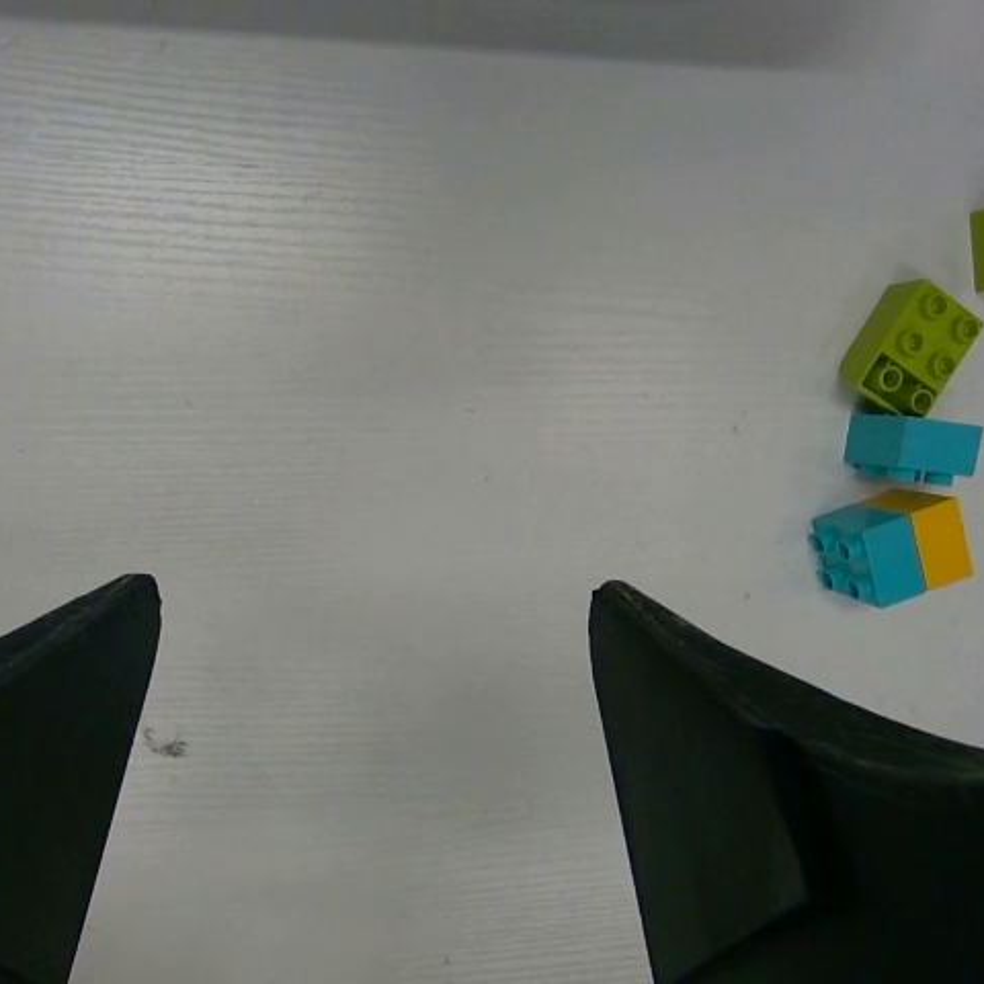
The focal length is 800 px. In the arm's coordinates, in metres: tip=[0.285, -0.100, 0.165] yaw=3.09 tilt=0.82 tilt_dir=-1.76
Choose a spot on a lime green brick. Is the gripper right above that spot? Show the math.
Lime green brick: pixel (913, 343)
Where the gripper would land: (324, 519)
Offset right in the picture ≈ 0.218 m
Offset up in the picture ≈ 0.067 m
Picture right, in the arm's axes = (cos(yaw), sin(yaw)) = (cos(3.09), sin(3.09)) = (-0.999, 0.052)
Picture up, in the arm's axes = (-sin(yaw), cos(yaw)) = (-0.052, -0.999)
Move = offset right × picture right + offset up × picture up = 0.218 × (-0.999, 0.052) + 0.067 × (-0.052, -0.999) = (-0.221, -0.056) m
Target = tip + move = (0.285, -0.100) + (-0.221, -0.056) = (0.064, -0.156) m
Length of the move = √((-0.221)² + (-0.056)²) = 0.228 m
Lined up (within 0.02 m)? 0.228 ≥ 0.02, so no
